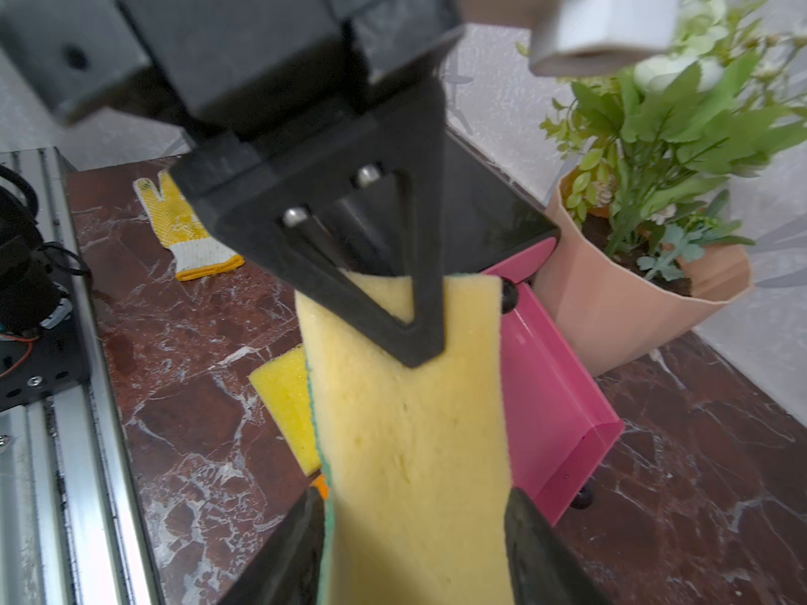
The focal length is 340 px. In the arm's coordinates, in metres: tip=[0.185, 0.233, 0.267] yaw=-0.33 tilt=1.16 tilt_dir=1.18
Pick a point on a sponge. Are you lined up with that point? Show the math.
Sponge: at (410, 421)
Spot straight below the gripper: (408, 510)
Error right in the image ≈ -0.001 m
Error up in the image ≈ 0.023 m
Image right, in the arm's axes = (cos(yaw), sin(yaw)) = (cos(-0.33), sin(-0.33)) = (0.946, -0.324)
Image up, in the arm's axes = (-sin(yaw), cos(yaw)) = (0.324, 0.946)
Move = error right · image right + error up · image up = -0.001 · (0.946, -0.324) + 0.023 · (0.324, 0.946) = (0.007, 0.022) m
New position = tip + move = (0.185, 0.233) + (0.007, 0.022) = (0.192, 0.255) m
Length of the move = √(0.007² + 0.022²) = 0.023 m
Lined up (within 0.02 m)? 0.023 ≥ 0.02, so no
